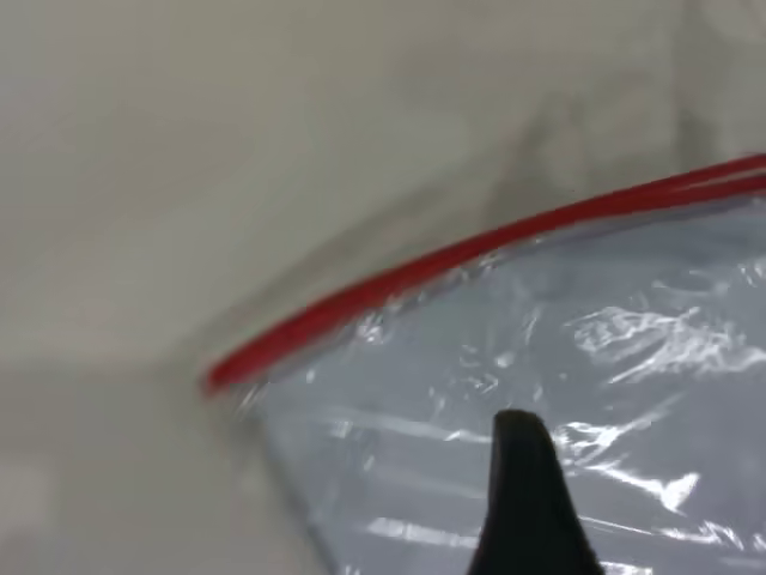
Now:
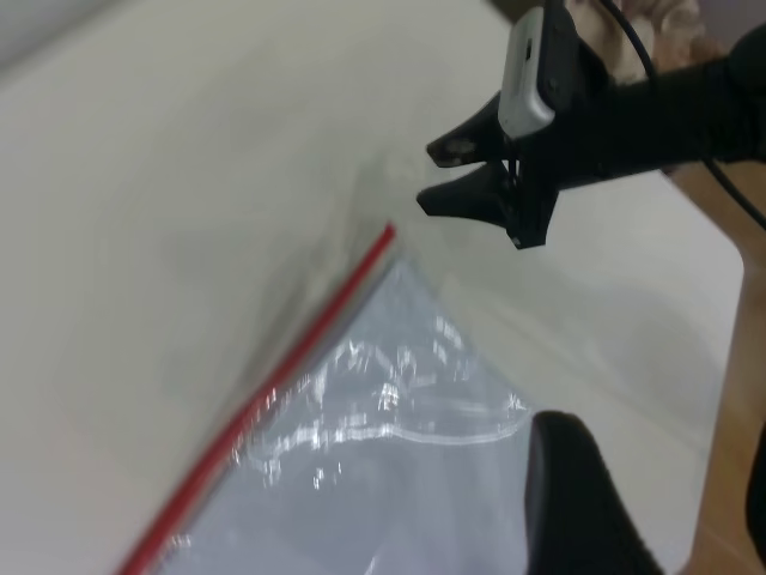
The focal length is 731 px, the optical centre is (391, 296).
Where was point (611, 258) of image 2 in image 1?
out of view
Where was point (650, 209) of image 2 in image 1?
out of view
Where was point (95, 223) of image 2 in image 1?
out of view
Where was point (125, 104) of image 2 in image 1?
out of view
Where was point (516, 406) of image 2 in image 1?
out of view
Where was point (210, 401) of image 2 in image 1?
[394, 144]
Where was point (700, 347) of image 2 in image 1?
out of view
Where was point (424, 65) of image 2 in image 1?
out of view
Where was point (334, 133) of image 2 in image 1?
out of view
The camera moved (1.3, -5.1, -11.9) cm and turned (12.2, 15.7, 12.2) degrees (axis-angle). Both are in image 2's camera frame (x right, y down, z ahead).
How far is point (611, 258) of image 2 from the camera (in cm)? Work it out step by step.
Same point in image 1: out of view, so can't triangulate
Estimated depth ≈ 72.1 cm
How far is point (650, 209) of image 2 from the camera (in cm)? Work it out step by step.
Same point in image 1: out of view, so can't triangulate
Estimated depth ≈ 80.0 cm
